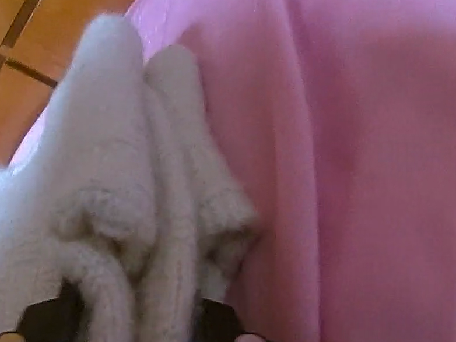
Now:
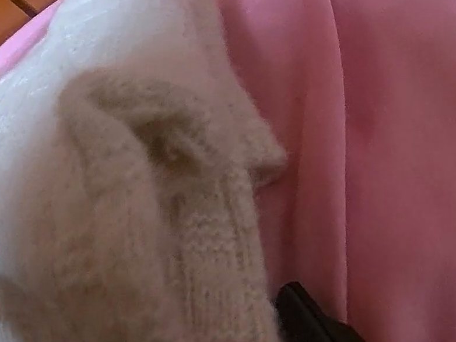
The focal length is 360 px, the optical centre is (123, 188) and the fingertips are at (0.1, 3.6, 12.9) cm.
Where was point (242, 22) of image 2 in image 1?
[220, 69]
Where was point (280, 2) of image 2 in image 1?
[253, 37]
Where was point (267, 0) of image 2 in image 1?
[243, 37]
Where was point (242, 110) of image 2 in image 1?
[208, 174]
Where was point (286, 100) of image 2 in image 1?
[262, 148]
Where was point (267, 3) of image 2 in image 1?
[243, 40]
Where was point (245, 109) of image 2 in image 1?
[211, 171]
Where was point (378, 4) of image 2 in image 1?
[349, 10]
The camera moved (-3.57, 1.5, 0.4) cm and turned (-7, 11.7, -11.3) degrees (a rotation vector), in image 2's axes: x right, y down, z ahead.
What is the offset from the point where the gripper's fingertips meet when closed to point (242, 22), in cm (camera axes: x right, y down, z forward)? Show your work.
In image 1: (220, 69)
Lens distortion: too large to triangulate
Estimated depth: about 17.9 cm
Right of the camera: about 6.7 cm
Down from the camera: about -9.4 cm
Offset = (right, down, depth) - fingertips = (6.7, -9.4, 17.9) - (0.1, 3.6, 12.9) = (6.6, -13.0, 5.0) cm
Between the fingers? no
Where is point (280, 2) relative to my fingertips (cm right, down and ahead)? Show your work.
In image 1: (253, 37)
Lens distortion: too large to triangulate
Estimated depth: about 16.5 cm
Right of the camera: about 8.6 cm
Down from the camera: about -10.2 cm
Offset = (right, down, depth) - fingertips = (8.6, -10.2, 16.5) - (0.1, 3.6, 12.9) = (8.5, -13.8, 3.6) cm
Between the fingers? no
